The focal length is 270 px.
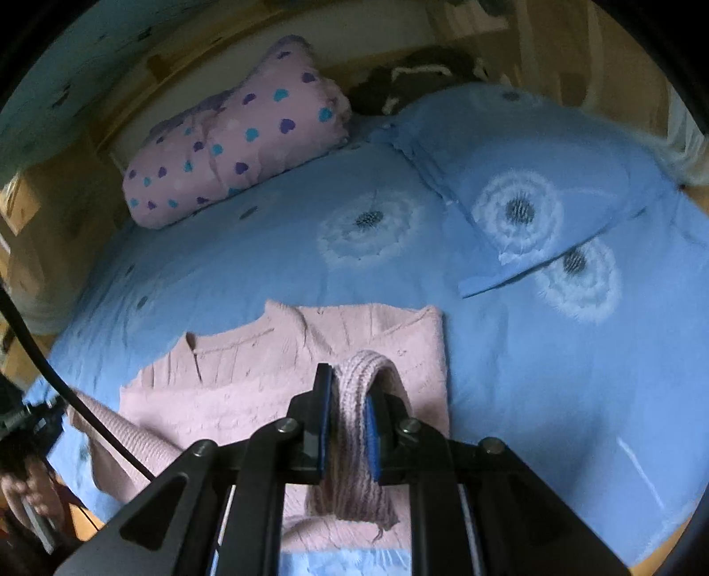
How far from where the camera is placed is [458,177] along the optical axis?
0.342m

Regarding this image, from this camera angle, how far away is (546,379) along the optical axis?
0.585 ft

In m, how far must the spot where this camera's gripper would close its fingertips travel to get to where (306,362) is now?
0.153

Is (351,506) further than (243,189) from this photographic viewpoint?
No

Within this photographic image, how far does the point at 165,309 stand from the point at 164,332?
0.077 m

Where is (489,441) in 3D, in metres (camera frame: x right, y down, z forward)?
(0.045, 0.043, 0.068)

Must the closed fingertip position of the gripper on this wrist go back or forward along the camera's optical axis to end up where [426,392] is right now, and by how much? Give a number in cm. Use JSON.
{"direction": "forward", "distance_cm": 7.4}

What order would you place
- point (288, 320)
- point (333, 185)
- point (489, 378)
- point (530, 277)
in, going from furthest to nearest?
point (333, 185) > point (288, 320) > point (530, 277) > point (489, 378)

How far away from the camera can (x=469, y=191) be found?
1.034 ft

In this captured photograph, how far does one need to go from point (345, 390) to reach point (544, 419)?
17.8 cm

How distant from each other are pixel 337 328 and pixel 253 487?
0.238 meters

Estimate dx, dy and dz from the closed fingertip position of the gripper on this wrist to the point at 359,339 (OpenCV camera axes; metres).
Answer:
(0.013, 0.001, 0.141)

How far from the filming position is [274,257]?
17.15 inches

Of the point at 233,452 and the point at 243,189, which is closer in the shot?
the point at 233,452

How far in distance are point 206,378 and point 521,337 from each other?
0.362m

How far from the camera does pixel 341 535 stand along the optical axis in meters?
0.151

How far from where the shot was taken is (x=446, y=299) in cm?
27.2

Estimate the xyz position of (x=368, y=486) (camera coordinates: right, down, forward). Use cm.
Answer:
(0.9, 7.1, 8.7)

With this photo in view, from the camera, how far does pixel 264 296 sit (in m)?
0.379

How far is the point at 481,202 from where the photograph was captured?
292 millimetres

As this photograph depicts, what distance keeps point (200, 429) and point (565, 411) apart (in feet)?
1.204

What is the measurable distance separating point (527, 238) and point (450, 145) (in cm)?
26.6

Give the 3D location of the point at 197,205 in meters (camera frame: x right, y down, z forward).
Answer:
(-0.496, -0.326, 0.779)

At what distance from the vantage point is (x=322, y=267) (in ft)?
1.229

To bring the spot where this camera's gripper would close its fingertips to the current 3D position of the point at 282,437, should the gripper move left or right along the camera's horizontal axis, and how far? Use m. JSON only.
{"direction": "left", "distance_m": 0.019}

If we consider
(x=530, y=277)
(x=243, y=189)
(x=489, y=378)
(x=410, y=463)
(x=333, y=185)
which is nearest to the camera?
(x=410, y=463)

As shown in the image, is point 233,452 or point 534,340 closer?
point 233,452
